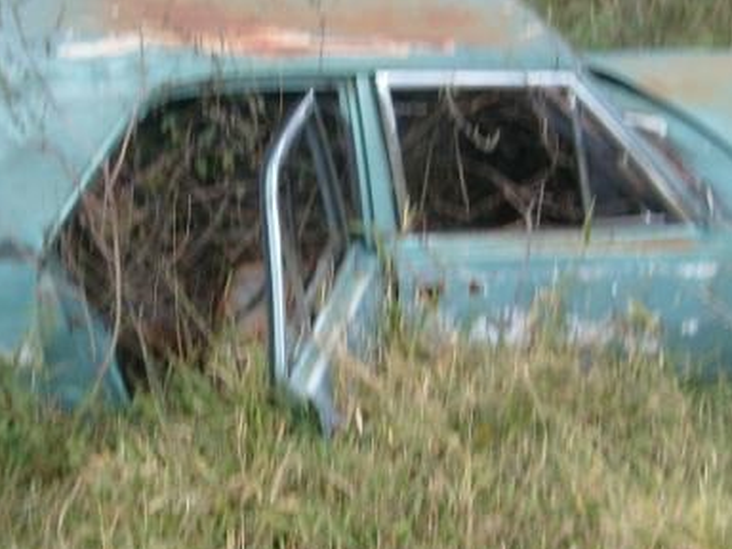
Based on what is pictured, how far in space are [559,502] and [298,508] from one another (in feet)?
1.72

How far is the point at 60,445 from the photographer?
3865 mm

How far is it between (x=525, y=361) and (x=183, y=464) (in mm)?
767

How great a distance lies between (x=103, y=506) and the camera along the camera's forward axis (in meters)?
3.67

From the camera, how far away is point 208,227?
167 inches

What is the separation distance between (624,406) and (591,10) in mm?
3565

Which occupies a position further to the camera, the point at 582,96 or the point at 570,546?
the point at 582,96

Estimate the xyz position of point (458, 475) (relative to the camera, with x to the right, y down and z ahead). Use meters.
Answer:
(0.18, 0.40, 3.73)

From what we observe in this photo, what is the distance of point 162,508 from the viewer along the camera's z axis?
3.63 m

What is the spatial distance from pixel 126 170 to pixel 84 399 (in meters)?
0.53

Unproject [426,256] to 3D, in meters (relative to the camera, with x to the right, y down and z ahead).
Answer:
(0.13, -0.04, 4.10)

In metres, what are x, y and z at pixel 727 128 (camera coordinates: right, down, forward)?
(0.93, -0.37, 4.83)

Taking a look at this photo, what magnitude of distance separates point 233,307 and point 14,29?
2.64 ft

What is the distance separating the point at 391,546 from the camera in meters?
3.64

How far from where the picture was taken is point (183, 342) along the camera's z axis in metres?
4.20

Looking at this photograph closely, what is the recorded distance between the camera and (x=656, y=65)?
539cm

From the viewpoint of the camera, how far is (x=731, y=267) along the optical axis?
14.1 feet

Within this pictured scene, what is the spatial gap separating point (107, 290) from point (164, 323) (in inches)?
6.8

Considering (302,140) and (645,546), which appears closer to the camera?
(645,546)

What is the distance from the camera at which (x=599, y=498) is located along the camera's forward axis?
3728 millimetres

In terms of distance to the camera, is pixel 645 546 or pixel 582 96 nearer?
pixel 645 546
